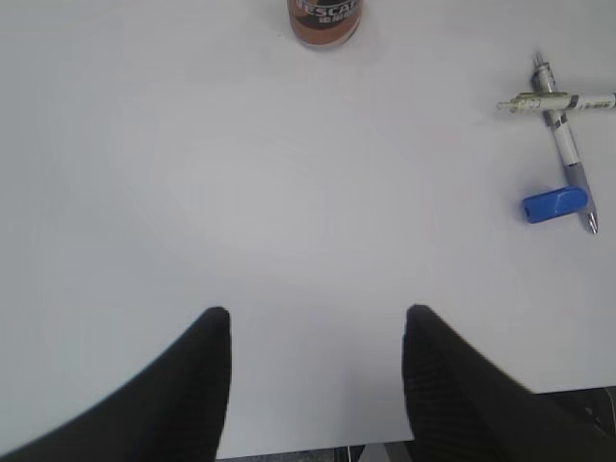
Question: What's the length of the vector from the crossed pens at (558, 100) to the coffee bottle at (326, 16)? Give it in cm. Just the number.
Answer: 18.6

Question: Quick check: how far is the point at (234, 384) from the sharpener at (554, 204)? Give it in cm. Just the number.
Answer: 26.8

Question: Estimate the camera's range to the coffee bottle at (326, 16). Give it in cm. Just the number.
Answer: 33.7

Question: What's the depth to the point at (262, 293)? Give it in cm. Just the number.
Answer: 36.8

